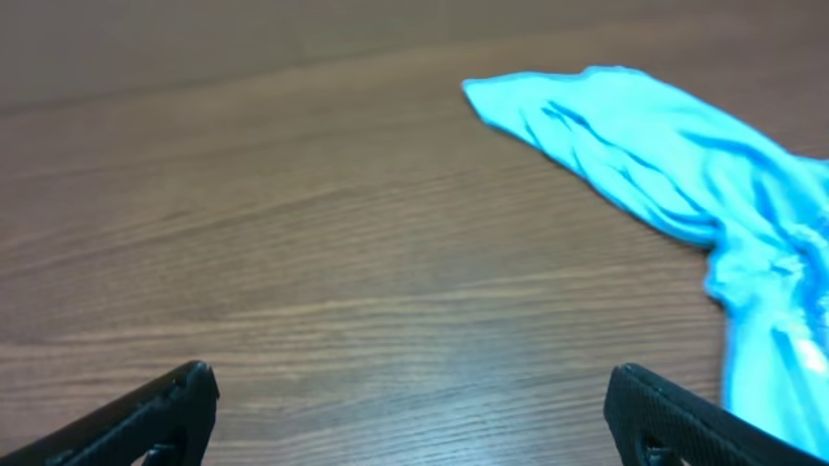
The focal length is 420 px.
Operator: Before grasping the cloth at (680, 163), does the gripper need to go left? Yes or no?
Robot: No
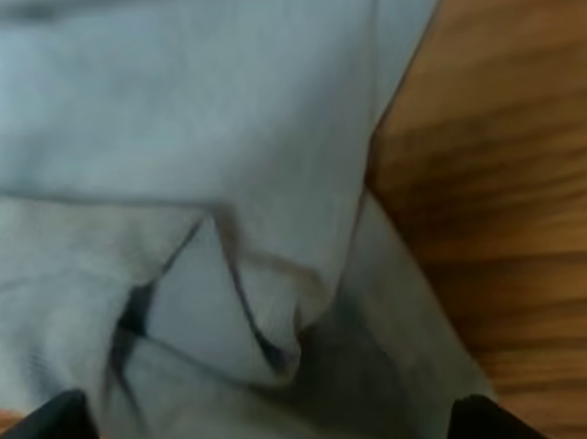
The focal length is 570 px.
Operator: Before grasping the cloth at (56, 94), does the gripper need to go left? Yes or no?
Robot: Yes
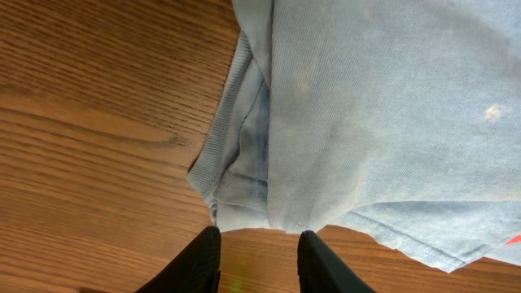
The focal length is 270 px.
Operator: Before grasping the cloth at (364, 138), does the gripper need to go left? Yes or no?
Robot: No
